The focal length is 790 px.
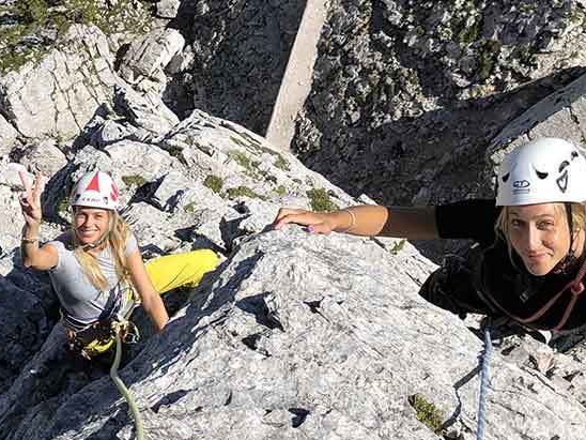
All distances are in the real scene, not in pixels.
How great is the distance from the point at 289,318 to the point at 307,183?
7523 mm

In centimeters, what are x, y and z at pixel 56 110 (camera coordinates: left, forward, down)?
(706, 2300, -327)

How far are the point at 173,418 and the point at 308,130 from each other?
15658 mm

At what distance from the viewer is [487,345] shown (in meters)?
6.42

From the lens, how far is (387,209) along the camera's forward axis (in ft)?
22.2

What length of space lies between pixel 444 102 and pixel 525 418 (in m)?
13.3

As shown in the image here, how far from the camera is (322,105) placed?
21.8 meters

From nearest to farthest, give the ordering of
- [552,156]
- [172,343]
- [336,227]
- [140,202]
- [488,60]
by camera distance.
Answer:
[552,156]
[336,227]
[172,343]
[140,202]
[488,60]

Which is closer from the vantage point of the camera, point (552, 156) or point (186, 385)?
point (552, 156)

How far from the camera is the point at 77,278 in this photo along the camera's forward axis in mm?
8441

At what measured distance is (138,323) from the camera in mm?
9985

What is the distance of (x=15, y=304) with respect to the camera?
12085 millimetres

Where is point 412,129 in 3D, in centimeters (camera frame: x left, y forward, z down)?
(-306, 2037, -238)

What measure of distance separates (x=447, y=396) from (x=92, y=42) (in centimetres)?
1926

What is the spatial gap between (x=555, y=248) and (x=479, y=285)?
112 cm

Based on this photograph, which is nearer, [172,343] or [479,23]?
[172,343]

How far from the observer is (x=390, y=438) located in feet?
23.4

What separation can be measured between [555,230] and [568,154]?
535 mm

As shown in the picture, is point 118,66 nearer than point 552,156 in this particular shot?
No

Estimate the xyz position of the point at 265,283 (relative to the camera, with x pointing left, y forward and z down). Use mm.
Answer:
(306, 8608, 677)

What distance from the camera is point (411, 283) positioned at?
1023 cm

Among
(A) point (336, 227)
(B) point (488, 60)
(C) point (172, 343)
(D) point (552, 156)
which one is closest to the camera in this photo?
(D) point (552, 156)

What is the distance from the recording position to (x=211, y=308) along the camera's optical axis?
857 centimetres
